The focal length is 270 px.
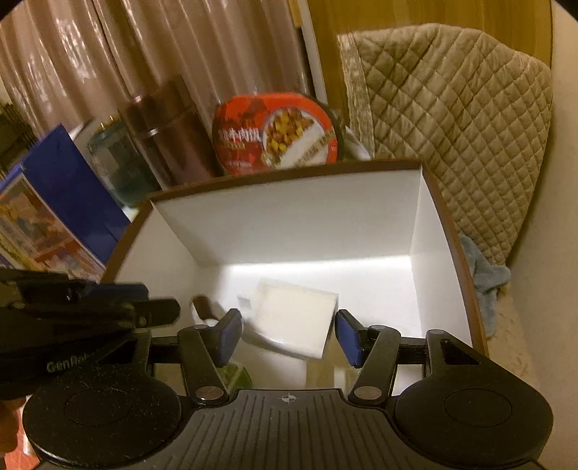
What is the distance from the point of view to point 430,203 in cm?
16.9

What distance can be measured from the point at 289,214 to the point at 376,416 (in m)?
0.197

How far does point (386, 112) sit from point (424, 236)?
9.90 inches

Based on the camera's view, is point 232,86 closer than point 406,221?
No

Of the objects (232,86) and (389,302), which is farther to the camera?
(232,86)

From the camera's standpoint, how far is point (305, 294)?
13.6 centimetres

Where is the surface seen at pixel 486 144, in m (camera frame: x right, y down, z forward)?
(0.348, -0.184, 0.352)

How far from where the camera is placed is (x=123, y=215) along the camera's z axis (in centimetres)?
32.7

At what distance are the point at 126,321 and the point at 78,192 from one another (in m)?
0.234

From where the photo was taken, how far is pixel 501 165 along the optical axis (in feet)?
1.205

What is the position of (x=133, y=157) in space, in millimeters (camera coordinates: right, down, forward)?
(-272, -162, 400)

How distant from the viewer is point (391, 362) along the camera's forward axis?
2.79 inches

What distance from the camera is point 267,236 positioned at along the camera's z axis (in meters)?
0.259

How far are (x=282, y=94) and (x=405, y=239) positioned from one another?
0.742 ft

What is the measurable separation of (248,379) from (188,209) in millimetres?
160

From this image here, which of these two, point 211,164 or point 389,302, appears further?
point 211,164

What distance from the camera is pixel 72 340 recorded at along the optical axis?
0.070 metres

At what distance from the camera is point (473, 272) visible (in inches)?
16.24

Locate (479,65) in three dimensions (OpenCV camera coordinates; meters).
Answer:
(0.296, -0.285, 0.264)

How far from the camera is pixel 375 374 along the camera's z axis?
0.066 metres

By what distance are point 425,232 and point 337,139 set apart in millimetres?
164

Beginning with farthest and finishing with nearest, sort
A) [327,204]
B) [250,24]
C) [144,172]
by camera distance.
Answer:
[250,24]
[144,172]
[327,204]

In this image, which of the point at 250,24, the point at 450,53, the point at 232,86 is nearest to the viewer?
the point at 450,53
